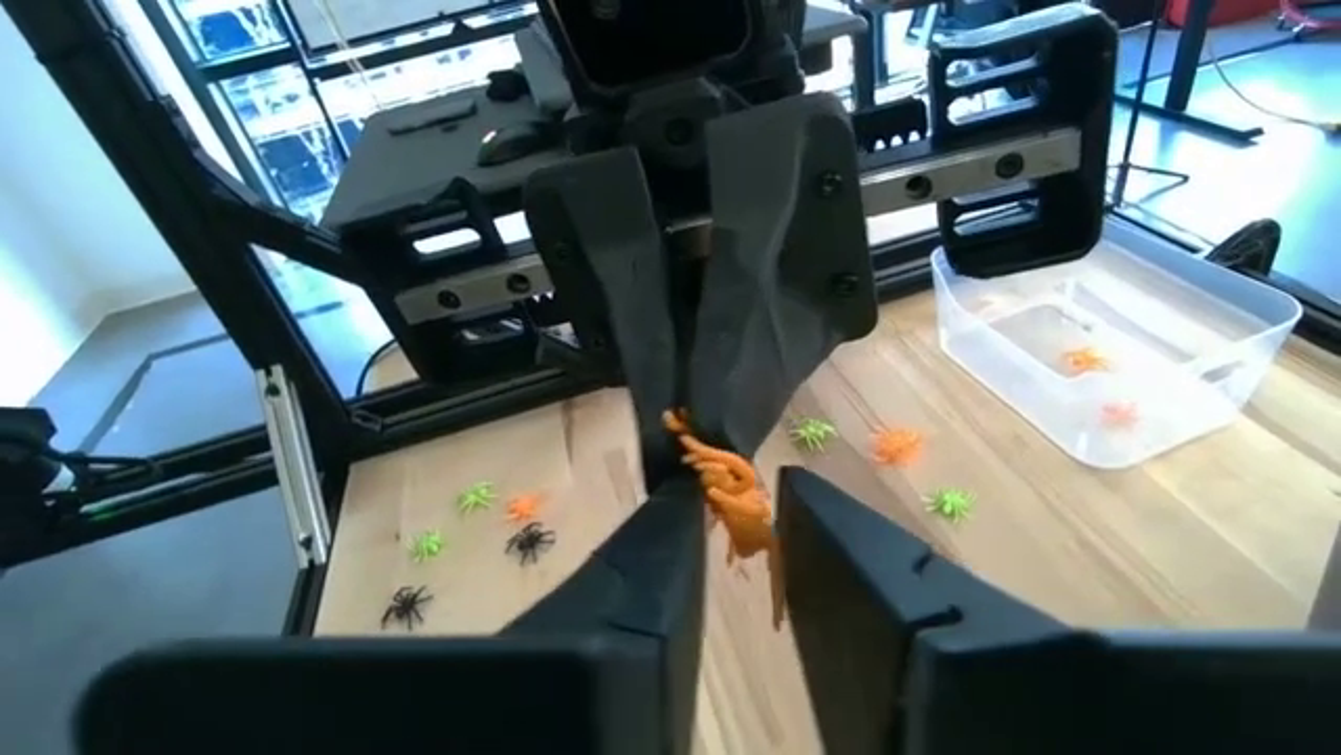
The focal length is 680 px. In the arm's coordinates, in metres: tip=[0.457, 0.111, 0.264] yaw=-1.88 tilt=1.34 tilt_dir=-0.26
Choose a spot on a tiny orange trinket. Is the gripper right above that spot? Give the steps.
Tiny orange trinket: pixel (726, 485)
Spot straight below the gripper: (747, 492)
Gap right in the image ≈ -0.002 m
Gap up in the image ≈ -0.006 m
Image right, in the arm's axes = (cos(yaw), sin(yaw)) = (cos(-1.88), sin(-1.88)) = (-0.304, -0.953)
Image up, in the arm's axes = (-sin(yaw), cos(yaw)) = (0.953, -0.304)
Move = gap right × image right + gap up × image up = -0.002 × (-0.304, -0.953) + (-0.006) × (0.953, -0.304) = (-0.005, 0.004) m
Goal = tip + move = (0.457, 0.111) + (-0.005, 0.004) = (0.452, 0.115) m
Length of the move = √((-0.005)² + 0.004²) = 0.006 m
Lined up (within 0.02 m)? 0.006 < 0.02, so yes
